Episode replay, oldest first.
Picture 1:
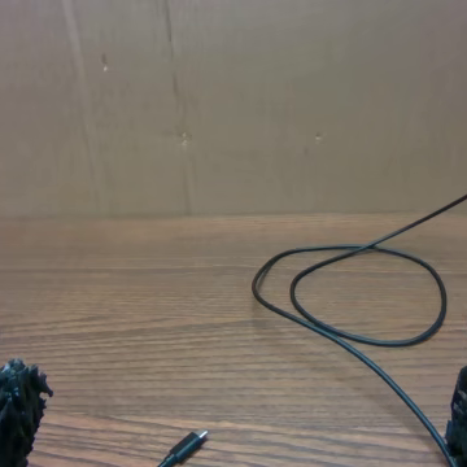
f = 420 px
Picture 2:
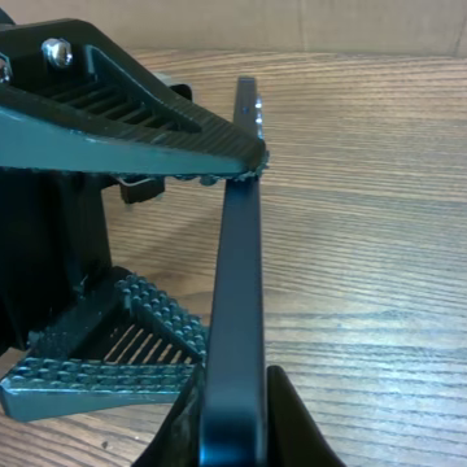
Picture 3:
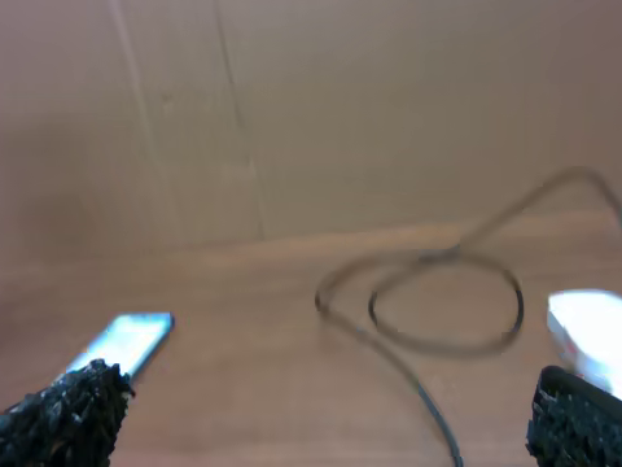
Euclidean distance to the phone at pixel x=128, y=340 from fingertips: 42 cm
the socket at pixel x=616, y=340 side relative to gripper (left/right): right
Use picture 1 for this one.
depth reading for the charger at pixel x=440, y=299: 42 cm
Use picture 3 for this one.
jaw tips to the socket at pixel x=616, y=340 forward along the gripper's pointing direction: 15 cm
